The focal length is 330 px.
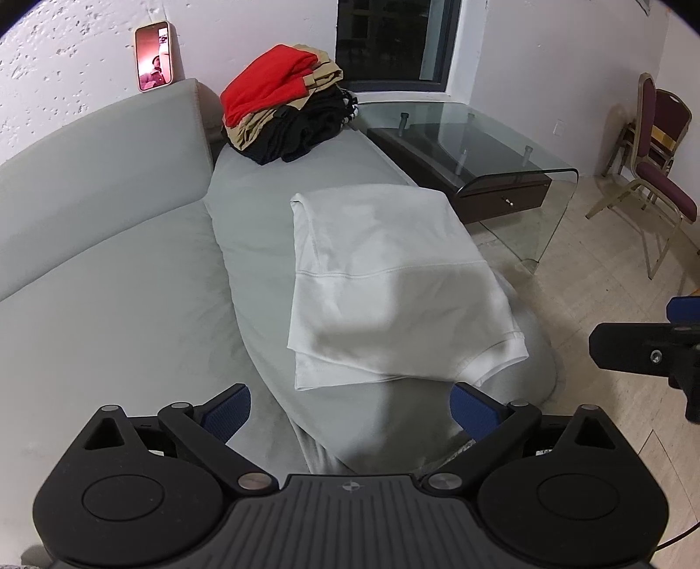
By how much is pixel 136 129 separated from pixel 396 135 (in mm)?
576

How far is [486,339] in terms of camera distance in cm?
28.0

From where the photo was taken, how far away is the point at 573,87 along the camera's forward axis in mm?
1031

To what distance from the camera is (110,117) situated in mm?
419

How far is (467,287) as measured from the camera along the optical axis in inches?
12.33

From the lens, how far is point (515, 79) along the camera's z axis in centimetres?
91.0

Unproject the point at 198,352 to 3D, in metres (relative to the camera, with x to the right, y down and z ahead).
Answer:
(-0.173, 0.049, 0.356)

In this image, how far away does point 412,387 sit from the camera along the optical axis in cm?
28.4

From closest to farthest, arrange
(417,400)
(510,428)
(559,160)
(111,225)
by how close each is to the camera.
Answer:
(510,428), (417,400), (111,225), (559,160)

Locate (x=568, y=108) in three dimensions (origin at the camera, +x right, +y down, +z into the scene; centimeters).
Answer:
(112.1, -101.7, 112.6)

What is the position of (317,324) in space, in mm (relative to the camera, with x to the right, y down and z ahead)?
(-27, 14, 322)

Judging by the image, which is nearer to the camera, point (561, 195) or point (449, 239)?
point (449, 239)

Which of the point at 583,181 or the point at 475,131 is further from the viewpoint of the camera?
the point at 583,181

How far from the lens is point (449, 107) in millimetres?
885

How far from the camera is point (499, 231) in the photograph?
105.2 centimetres

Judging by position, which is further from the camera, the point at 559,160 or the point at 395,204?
the point at 559,160

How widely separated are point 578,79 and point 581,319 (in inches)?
49.45

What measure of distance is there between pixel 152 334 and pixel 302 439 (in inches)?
9.42

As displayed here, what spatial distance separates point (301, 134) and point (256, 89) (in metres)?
0.131

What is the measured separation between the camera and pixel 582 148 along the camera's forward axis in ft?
4.629

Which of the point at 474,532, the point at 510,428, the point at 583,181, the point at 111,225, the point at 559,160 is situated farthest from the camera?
the point at 583,181

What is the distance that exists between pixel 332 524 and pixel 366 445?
0.250 metres

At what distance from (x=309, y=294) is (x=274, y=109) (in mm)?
358
